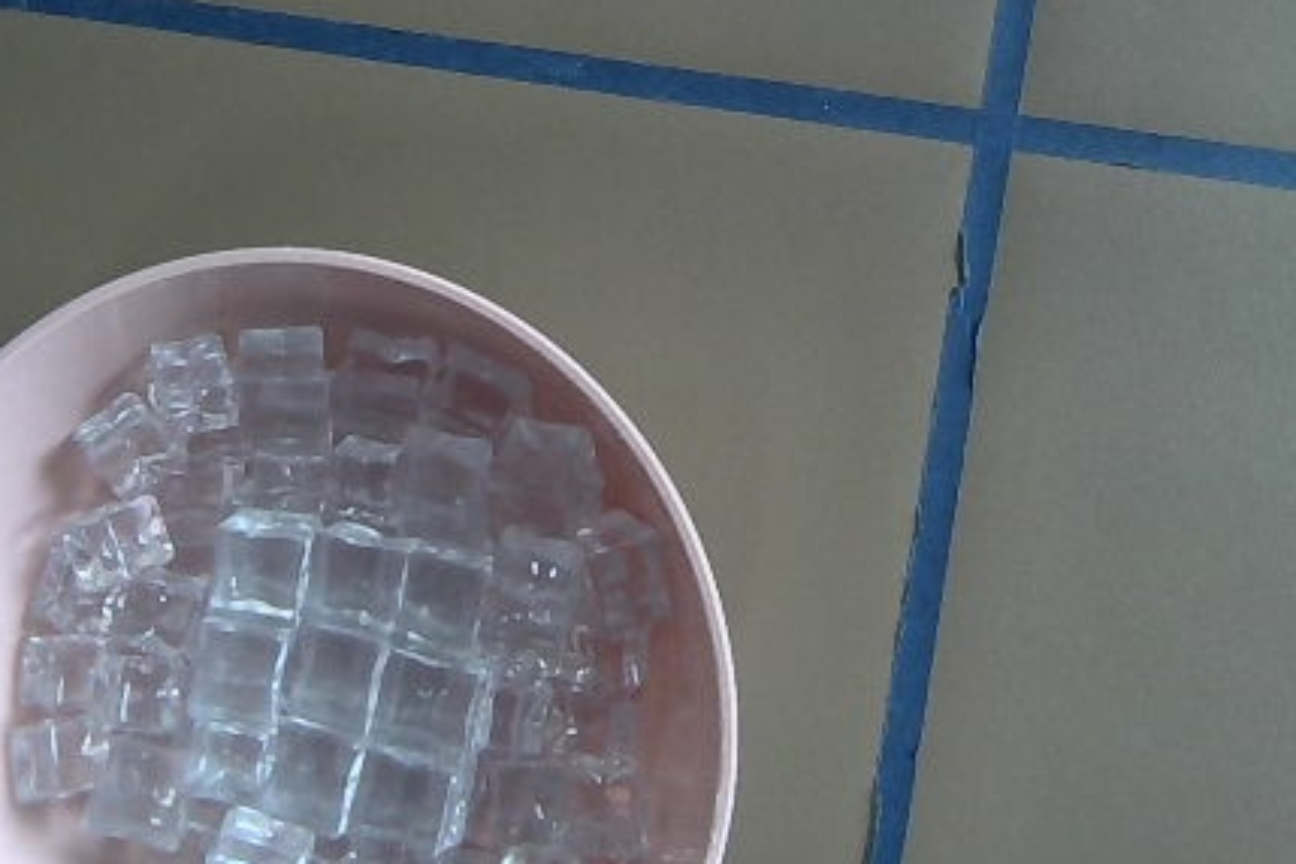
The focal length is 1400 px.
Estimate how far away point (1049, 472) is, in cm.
38.0
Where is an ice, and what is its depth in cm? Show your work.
Location: (52, 753)
Edge pixels: (10, 759), (98, 759)
Size in the image = 98 - 10 = 88 px
True size ≈ 2.3 cm
Depth = focal length · true size / size in the image = 1400 · 2.3 / 88 = 36.6 cm
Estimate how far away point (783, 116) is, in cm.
39.5
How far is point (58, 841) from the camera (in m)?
0.357
